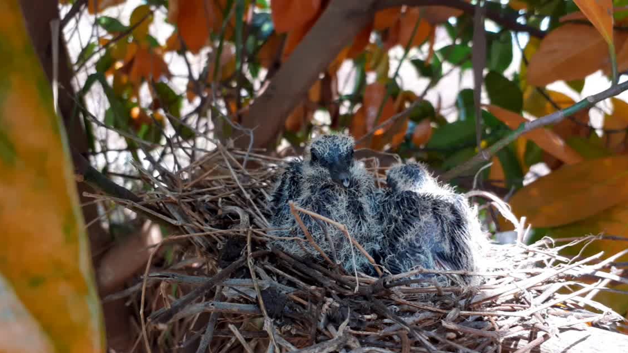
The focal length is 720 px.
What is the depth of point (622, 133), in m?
0.51
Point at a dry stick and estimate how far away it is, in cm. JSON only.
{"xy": [553, 119], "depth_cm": 36.8}
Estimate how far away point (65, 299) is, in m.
0.17
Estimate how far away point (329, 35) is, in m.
0.45
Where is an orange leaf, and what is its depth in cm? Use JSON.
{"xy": [581, 189], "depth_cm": 42.7}
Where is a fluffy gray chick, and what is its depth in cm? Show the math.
Location: (328, 200)
Opposite edges: (313, 140), (349, 272)
Apparent size = √((349 − 313)² + (272 − 140)²) = 137 px
Actual size ≈ 8.0 cm
Depth = focal length × actual size ÷ apparent size = 720 × 8.0 ÷ 137 = 42.0 cm
